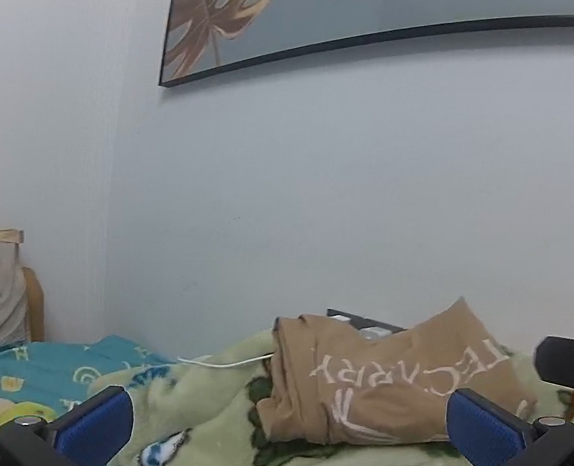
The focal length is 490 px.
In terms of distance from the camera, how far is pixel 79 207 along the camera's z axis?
1.50 metres

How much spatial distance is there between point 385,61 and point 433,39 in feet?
0.34

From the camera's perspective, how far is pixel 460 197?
0.73 m

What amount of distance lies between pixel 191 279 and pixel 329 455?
0.88 m

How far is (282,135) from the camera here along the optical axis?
101.5 cm

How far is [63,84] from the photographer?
141.7 cm

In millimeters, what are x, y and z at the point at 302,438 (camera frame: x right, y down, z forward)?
(15, 201, 450)

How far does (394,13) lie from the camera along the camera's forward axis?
0.78m

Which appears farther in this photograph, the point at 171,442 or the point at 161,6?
the point at 161,6

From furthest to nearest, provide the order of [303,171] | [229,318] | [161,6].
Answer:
[161,6] > [229,318] > [303,171]

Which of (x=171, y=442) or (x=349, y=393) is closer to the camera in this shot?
(x=349, y=393)

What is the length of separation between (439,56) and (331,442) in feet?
2.08

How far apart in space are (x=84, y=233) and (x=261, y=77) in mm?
844

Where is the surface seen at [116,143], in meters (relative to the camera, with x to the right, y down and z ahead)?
(-0.576, -0.310, 1.569)

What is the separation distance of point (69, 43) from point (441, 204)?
1.29 m

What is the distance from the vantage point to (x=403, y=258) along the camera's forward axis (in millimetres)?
803

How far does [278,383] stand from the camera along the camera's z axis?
0.48 m

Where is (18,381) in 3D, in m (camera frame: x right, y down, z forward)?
(-0.621, 0.328, 0.963)

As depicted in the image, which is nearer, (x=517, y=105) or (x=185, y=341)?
(x=517, y=105)

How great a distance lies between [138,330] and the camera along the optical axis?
1.44 metres

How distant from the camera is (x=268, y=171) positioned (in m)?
1.04

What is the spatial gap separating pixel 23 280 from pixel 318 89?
3.137ft

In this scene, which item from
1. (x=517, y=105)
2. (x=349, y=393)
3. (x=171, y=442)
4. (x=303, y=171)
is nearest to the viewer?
(x=349, y=393)
